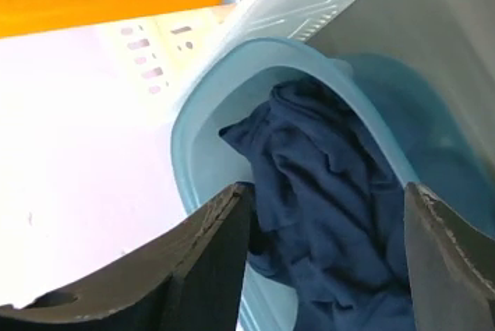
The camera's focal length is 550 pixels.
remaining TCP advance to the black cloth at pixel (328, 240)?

7.8 centimetres.

